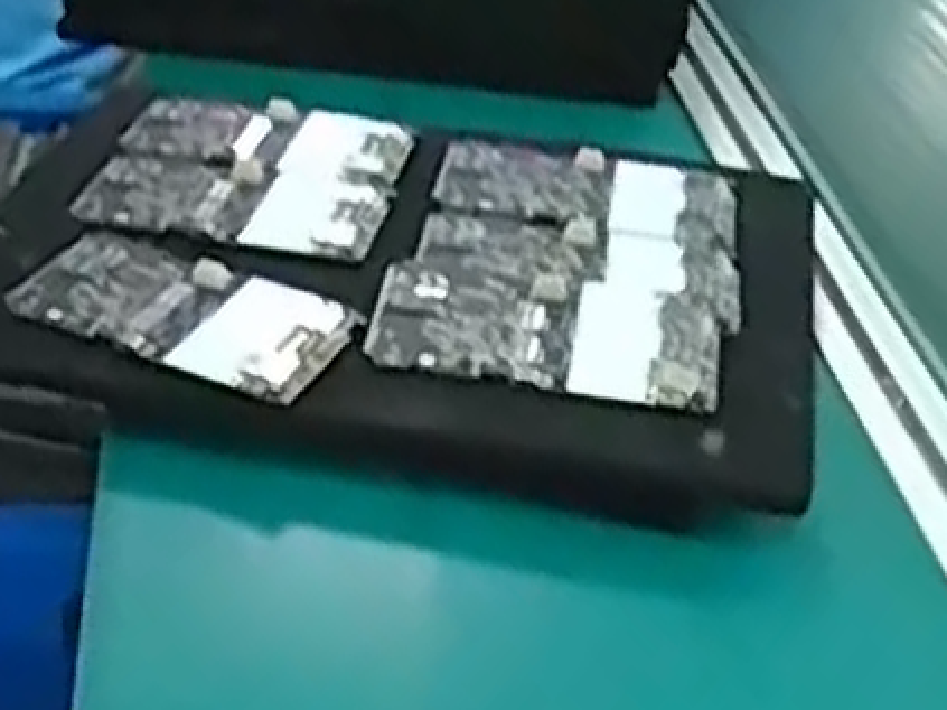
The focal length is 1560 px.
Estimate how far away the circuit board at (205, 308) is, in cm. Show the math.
Endpoints: (42, 265), (330, 363)
Physical span ≈ 11.8 cm
Span in pixels = √((330 - 42)² + (363 - 265)²) = 304 px
Depth = focal length × physical span / span in pixels = 1560 × 11.8 / 304 = 60.6 cm
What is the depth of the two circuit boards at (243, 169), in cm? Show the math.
Endpoints: (72, 213), (415, 137)
Physical span ≈ 15.7 cm
Span in pixels = √((415 - 72)² + (213 - 137)²) = 351 px
Depth = focal length × physical span / span in pixels = 1560 × 15.7 / 351 = 69.8 cm
